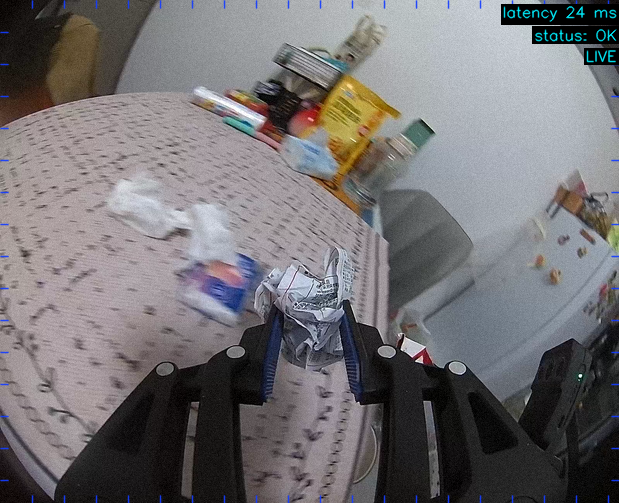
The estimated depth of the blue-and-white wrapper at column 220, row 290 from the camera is 0.191 meters.
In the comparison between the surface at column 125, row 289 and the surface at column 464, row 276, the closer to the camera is the surface at column 125, row 289.
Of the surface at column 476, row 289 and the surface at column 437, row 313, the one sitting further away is the surface at column 437, row 313.
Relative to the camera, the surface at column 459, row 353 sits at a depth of 0.875 meters.
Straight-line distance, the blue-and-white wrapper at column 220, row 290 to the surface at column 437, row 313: 1.311 meters.
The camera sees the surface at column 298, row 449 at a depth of 0.143 meters.
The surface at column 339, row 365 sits 0.235 meters from the camera.
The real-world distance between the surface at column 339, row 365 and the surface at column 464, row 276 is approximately 1.162 meters.
